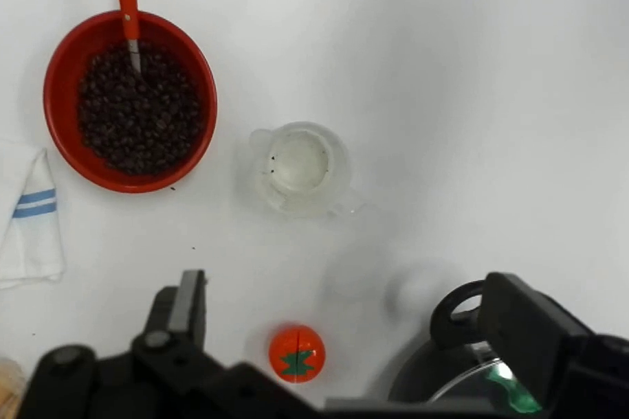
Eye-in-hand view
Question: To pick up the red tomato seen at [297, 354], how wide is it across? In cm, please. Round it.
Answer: 6 centimeters.

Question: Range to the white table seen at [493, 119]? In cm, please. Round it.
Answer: 49 centimeters.

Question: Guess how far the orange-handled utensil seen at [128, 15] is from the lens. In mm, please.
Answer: 430 millimeters.

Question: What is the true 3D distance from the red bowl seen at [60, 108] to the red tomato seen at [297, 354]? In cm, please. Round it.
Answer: 34 centimeters.

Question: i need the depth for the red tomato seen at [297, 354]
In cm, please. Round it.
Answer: 53 centimeters.

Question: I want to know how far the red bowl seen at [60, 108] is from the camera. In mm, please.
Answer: 480 millimeters.

